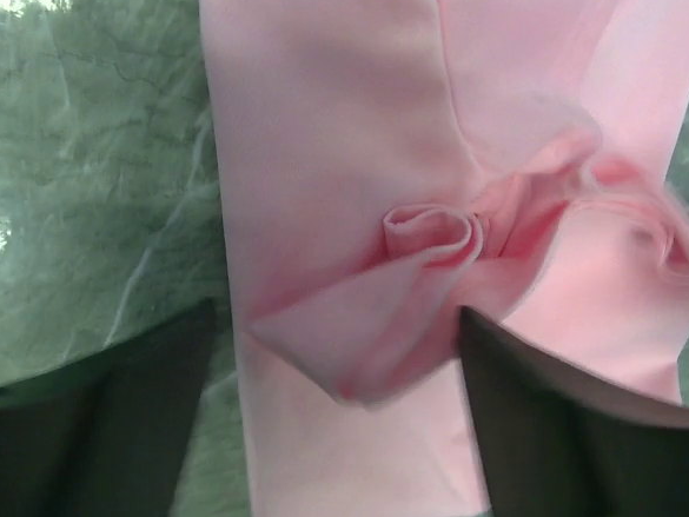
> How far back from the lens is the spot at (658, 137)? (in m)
0.218
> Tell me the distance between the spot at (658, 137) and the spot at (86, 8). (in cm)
24.0
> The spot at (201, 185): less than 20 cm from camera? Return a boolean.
True
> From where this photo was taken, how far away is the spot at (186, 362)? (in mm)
125
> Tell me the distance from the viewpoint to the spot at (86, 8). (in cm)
11.8
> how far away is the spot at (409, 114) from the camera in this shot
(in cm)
15.3
